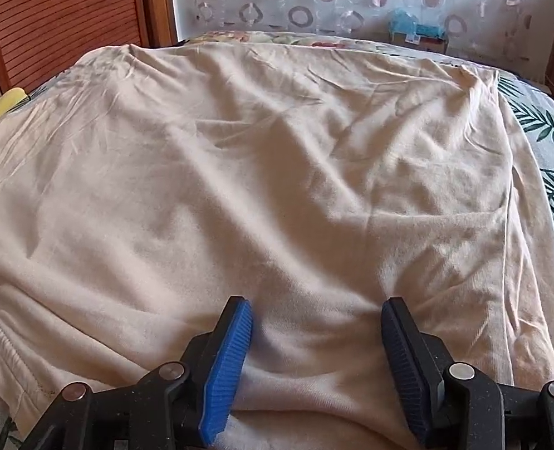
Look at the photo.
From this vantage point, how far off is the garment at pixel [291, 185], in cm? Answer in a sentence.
The garment at pixel [291, 185] is at a depth of 16.9 cm.
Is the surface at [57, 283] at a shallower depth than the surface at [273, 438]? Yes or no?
no
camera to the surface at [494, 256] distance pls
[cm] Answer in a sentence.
As far as I can tell, the surface at [494, 256] is 11.7 cm from the camera.
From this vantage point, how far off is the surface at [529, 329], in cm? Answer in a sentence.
The camera sees the surface at [529, 329] at a depth of 9.3 cm.
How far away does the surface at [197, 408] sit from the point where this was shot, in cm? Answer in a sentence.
The depth of the surface at [197, 408] is 7.0 cm.
